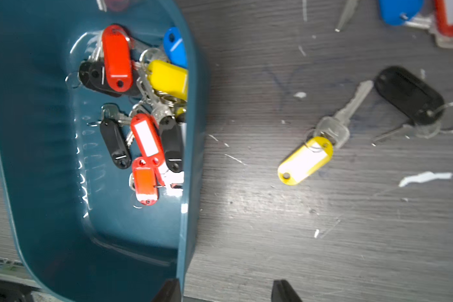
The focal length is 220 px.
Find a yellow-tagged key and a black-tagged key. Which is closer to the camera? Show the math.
Yellow-tagged key: at (313, 154), depth ≈ 17.6 cm
Black-tagged key: at (110, 128), depth ≈ 20.4 cm
Compare the depths: 17.6 < 20.4
Closer: yellow-tagged key
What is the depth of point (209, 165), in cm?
20.8
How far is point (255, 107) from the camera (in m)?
0.183
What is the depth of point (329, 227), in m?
0.196
